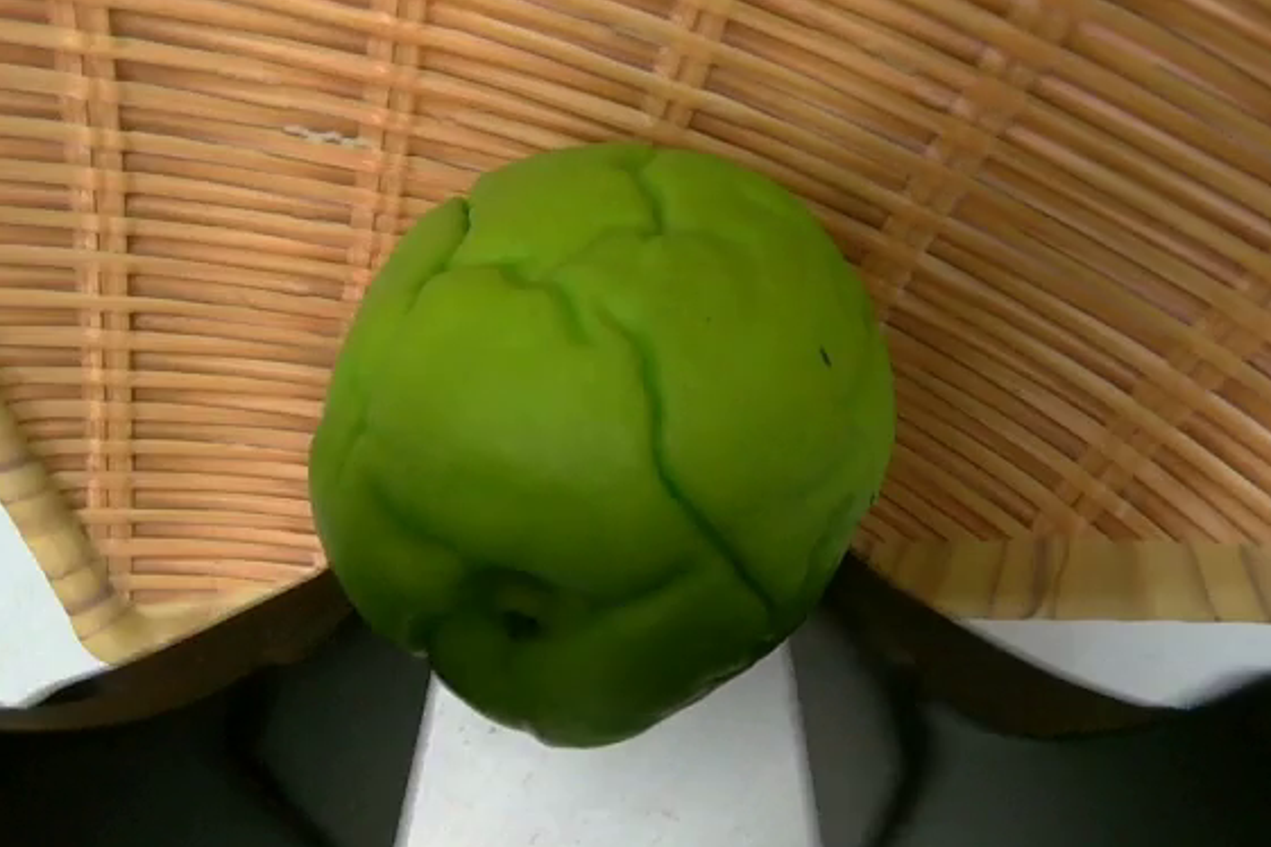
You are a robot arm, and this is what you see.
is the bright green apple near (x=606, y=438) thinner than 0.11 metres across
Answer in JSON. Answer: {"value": true}
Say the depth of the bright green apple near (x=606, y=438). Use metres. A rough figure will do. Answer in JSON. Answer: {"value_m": 0.08}
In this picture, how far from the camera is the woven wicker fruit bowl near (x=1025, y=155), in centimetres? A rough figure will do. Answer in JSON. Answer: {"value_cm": 12}
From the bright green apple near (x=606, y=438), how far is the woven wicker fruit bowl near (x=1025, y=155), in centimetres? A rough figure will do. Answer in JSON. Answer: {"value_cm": 7}
